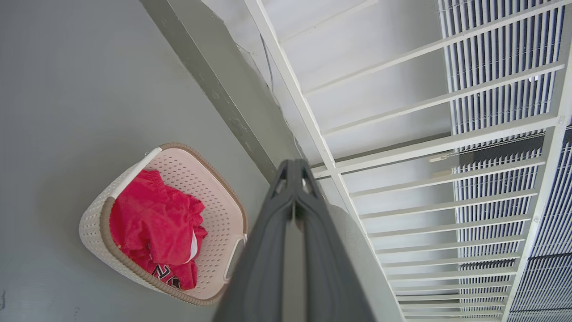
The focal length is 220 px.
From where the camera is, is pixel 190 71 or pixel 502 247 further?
pixel 502 247

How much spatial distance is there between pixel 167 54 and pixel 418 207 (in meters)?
1.29

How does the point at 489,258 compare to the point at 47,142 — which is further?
the point at 489,258

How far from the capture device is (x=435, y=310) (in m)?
1.57

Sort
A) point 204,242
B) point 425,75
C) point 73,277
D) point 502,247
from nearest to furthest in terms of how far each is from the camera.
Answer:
point 73,277
point 204,242
point 425,75
point 502,247

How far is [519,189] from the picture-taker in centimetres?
93.0

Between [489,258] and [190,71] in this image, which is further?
[489,258]

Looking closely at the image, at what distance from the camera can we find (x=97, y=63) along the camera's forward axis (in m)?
0.44

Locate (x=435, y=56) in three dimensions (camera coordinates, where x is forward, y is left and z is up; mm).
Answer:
(743, -525, 340)

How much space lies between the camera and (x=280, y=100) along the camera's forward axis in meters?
1.03

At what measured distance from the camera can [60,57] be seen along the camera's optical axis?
38.5 cm

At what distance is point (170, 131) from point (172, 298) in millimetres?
393

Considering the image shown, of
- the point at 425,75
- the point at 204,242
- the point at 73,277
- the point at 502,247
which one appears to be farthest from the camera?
the point at 502,247

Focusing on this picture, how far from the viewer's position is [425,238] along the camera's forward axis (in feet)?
4.09

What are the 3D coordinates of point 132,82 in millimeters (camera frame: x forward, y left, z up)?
(505, 363, 168)

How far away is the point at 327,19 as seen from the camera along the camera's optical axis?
0.68 m

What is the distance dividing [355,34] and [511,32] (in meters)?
0.45

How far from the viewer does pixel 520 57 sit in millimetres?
612

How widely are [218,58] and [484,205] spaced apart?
137.0cm

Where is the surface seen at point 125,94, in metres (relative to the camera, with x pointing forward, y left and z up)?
(0.484, 0.363, 0.134)

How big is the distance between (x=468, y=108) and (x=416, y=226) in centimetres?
74.2

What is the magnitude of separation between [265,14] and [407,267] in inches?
65.28

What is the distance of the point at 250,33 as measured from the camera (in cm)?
86.3
